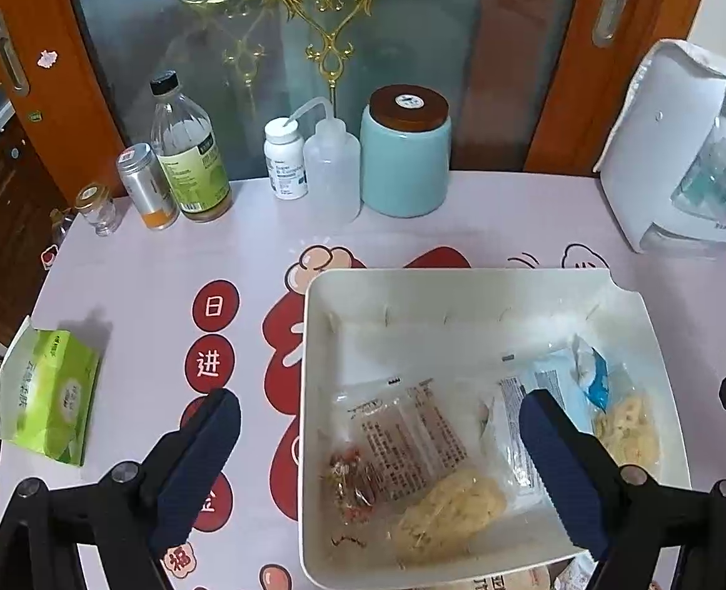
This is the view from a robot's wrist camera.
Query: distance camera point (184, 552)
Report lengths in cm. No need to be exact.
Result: 26 cm
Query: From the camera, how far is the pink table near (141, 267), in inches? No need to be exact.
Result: 17 in
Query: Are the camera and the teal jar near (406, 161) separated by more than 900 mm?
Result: no
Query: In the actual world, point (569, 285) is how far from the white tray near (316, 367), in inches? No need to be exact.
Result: 10 in
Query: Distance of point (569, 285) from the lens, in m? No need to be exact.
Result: 0.33 m
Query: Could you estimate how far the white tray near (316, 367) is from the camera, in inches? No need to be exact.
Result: 12 in
